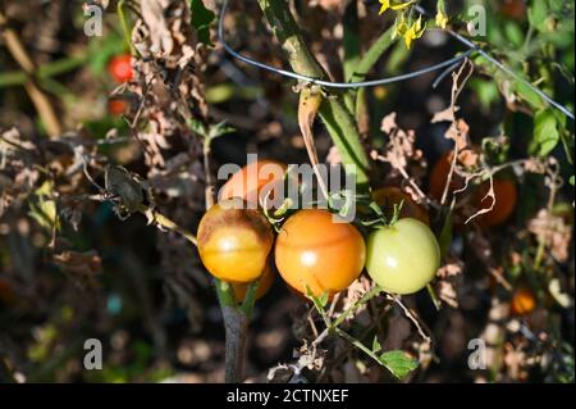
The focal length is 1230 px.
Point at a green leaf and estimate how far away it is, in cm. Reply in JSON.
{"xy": [545, 132], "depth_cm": 94.1}
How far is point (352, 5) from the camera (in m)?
1.00
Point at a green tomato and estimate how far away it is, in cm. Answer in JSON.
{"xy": [403, 257], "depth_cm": 81.5}
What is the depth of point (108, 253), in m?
1.30
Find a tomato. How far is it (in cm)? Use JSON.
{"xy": [319, 253], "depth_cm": 81.2}
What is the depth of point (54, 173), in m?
1.01
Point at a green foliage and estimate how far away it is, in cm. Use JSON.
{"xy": [398, 363], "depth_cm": 82.8}
